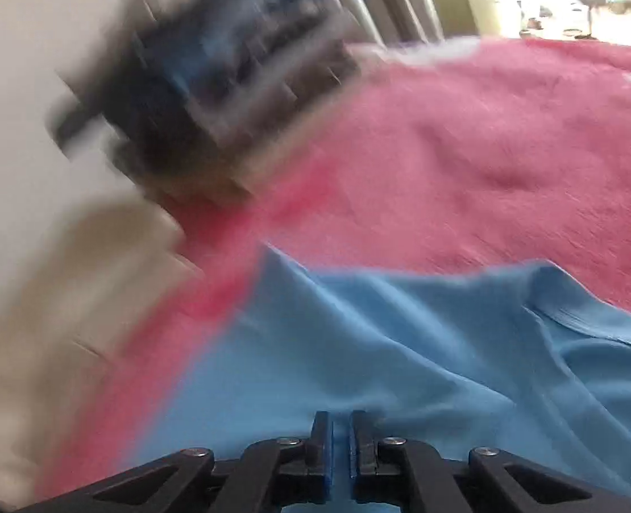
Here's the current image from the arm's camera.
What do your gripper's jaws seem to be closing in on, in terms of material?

Soft fabric

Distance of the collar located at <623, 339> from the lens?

About 12.8 centimeters

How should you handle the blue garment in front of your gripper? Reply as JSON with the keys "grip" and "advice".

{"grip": "gentle pinch", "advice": "Pinch a raised fold and lift slowly so the cloth doesn't snag or stretch."}

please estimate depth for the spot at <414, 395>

About 15.3 centimeters

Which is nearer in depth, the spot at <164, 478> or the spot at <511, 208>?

The spot at <164, 478>

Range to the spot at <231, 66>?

About 32.4 centimeters

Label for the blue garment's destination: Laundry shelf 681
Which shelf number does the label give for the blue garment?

Shelf 681

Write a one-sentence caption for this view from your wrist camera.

A black two-fingered gripper reaches toward a blue garment lying on a pink cloth.

